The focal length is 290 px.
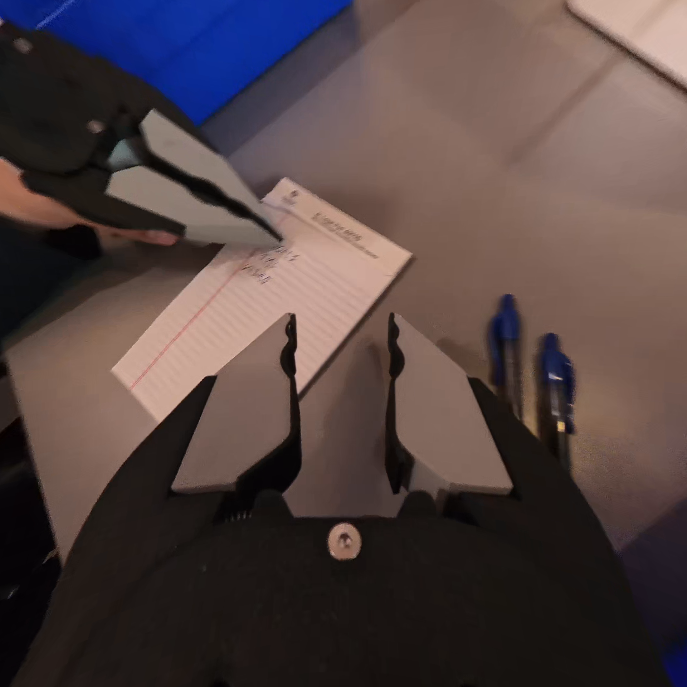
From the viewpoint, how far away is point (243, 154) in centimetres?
25.8

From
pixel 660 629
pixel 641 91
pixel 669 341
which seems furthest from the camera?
pixel 641 91

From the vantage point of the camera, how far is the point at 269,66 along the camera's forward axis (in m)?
0.28

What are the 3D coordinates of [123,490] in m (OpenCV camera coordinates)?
(-0.047, 0.031, 0.061)

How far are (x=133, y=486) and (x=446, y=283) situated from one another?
0.618 ft

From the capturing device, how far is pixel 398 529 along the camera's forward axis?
51 millimetres

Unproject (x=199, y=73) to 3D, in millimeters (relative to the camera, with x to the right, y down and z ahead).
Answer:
(-123, -230, 246)

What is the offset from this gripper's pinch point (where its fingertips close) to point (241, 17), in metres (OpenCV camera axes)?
(-0.083, -0.251, 0.082)

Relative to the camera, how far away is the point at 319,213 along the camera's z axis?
22.6cm

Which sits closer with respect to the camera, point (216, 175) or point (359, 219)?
point (216, 175)

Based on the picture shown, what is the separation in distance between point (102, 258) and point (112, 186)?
0.13 m

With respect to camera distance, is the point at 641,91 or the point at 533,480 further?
the point at 641,91

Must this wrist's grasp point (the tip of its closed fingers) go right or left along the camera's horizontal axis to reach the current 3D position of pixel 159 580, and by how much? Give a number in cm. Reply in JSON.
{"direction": "left", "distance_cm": 2.8}

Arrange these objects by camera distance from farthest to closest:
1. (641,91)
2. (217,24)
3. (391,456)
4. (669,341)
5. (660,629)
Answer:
(217,24) → (641,91) → (669,341) → (660,629) → (391,456)

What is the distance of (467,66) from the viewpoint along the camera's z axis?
9.19 inches

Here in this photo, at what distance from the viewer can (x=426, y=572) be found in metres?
0.05

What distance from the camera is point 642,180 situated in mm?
184

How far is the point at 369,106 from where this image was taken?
0.24 metres

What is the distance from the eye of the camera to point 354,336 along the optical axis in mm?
197

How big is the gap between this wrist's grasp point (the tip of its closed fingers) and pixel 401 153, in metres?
0.16

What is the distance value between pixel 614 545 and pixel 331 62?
1.329ft

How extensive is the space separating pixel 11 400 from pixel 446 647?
65.1 centimetres

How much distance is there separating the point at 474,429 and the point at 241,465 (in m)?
0.06

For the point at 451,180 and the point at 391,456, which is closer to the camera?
the point at 391,456

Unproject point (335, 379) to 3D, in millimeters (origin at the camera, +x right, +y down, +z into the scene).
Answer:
(-6, 24, 192)

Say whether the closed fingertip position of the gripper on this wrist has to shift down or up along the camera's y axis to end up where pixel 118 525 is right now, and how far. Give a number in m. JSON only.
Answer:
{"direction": "down", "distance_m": 0.049}

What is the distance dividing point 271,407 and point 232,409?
0.01 metres
